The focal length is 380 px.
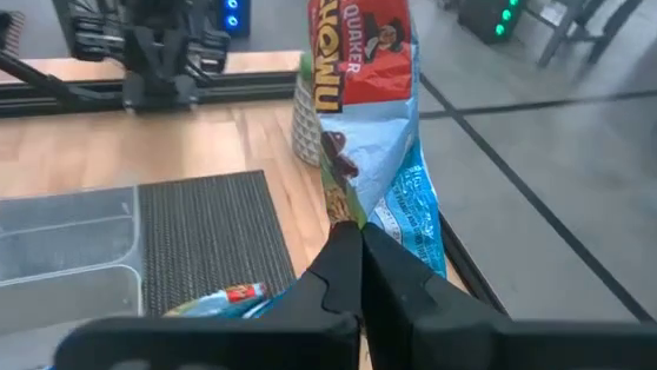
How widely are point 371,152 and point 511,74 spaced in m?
3.244

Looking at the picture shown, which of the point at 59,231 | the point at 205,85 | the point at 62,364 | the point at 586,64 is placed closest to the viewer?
the point at 62,364

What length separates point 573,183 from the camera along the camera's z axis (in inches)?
81.96

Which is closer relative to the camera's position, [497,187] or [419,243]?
[419,243]

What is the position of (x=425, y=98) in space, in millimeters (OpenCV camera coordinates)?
(630, -564, 2474)

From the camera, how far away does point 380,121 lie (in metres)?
0.109

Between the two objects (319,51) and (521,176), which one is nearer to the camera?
(319,51)

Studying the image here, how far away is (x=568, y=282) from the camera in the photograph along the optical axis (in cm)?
160.1

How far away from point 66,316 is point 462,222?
1625 millimetres

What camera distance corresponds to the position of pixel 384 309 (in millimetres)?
75

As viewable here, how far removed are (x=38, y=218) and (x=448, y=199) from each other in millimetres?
1659

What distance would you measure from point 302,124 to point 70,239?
1.131 feet

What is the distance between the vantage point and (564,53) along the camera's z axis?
3.328m

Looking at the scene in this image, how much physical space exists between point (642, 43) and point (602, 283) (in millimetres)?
3299

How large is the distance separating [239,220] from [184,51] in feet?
0.755

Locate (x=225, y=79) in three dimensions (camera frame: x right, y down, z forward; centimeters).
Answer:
(-20.0, -20.5, 72.9)

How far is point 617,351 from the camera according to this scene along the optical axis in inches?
1.35

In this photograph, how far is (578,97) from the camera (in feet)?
9.232

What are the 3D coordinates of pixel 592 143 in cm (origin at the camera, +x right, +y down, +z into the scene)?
(165.9, -26.4, 239.6)

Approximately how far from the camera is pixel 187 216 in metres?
0.516

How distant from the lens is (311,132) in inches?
22.69

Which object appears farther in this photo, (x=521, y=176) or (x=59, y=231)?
(x=521, y=176)

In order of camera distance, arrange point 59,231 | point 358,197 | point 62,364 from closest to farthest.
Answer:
point 62,364 → point 358,197 → point 59,231
